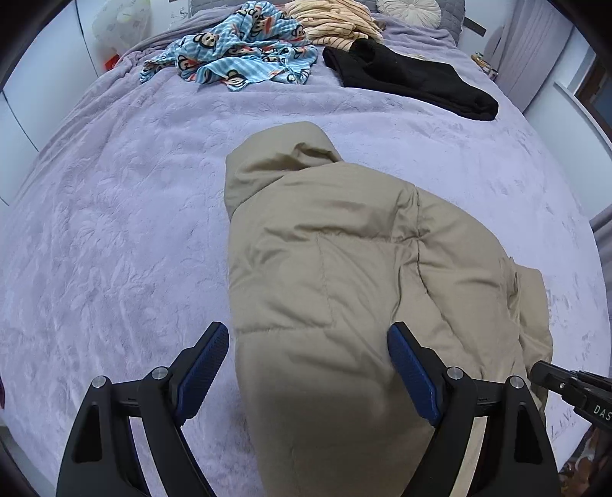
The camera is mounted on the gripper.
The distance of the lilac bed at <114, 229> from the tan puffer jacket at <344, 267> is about 29 centimeters.
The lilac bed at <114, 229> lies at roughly 23 centimeters from the camera.
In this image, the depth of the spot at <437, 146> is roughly 33 centimeters.
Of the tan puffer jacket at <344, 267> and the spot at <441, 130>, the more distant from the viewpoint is the spot at <441, 130>.
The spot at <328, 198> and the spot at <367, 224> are 3 centimeters apart.
